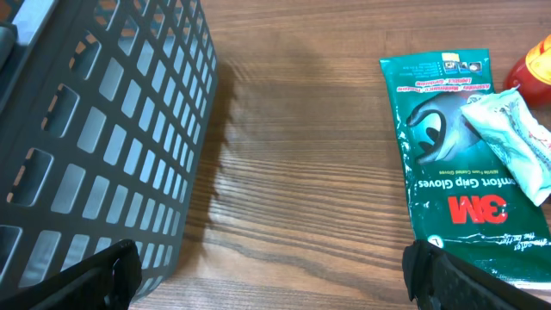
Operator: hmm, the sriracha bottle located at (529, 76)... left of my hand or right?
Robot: Looks like right.
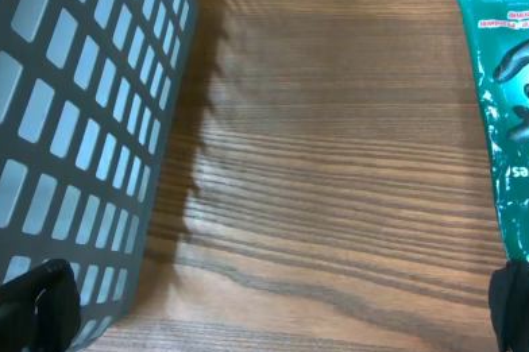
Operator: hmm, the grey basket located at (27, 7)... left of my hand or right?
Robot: Looks like left.
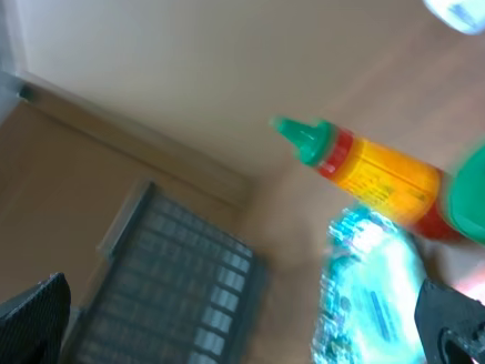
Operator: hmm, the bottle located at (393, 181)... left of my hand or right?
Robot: Looks like right.
